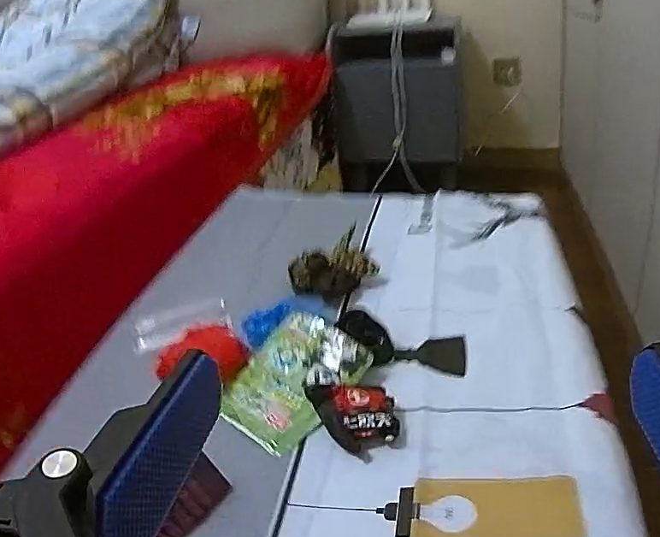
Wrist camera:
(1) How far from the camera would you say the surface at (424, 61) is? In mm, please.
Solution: 1248mm
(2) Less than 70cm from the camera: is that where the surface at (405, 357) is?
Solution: Yes
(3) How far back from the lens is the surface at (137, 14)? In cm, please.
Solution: 115.0cm
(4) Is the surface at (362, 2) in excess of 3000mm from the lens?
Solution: No
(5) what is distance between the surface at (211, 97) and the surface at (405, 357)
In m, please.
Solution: 0.715m
